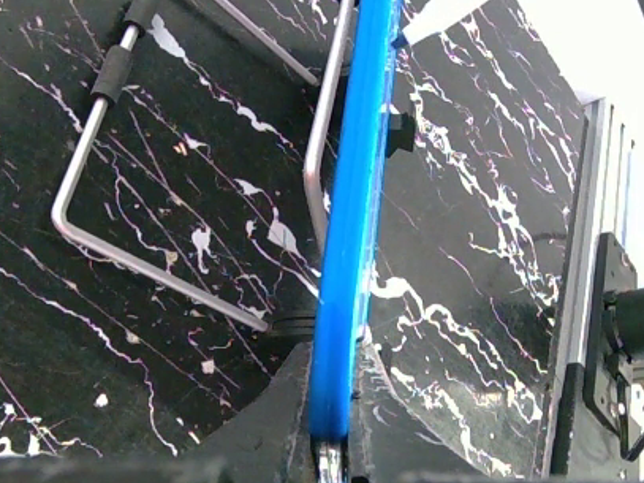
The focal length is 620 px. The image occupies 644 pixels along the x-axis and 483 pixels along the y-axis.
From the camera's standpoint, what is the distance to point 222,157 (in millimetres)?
300

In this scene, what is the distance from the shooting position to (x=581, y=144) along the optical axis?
2.147 feet

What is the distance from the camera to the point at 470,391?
390 mm

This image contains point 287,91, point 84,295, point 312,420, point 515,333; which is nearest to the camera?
point 312,420

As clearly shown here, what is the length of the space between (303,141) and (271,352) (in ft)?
0.40

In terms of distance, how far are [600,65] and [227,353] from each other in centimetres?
63.0

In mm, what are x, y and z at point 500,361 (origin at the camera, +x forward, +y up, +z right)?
(424, -84, 125)

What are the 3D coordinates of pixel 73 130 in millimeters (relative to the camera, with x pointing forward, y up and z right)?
(251, 44, -99)

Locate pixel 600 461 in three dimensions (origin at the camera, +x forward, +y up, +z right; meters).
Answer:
(0.474, -0.175, 0.222)

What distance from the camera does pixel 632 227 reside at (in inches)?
26.99

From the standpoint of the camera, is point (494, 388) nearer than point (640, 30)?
Yes

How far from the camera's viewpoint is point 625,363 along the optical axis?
1.756ft

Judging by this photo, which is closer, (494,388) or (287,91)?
(287,91)

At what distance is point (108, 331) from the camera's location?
0.24 m

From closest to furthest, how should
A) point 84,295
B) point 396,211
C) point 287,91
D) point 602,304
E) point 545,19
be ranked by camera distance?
point 84,295 → point 287,91 → point 396,211 → point 602,304 → point 545,19

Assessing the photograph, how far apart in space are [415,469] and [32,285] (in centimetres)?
18.5

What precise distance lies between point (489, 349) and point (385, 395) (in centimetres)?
32.8

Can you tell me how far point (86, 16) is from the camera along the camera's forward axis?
0.886ft

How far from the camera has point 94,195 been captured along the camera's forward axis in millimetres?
249

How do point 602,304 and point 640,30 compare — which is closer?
point 602,304

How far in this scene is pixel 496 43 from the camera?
21.97 inches

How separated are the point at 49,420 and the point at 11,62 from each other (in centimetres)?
13.6

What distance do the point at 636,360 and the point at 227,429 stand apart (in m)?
0.55
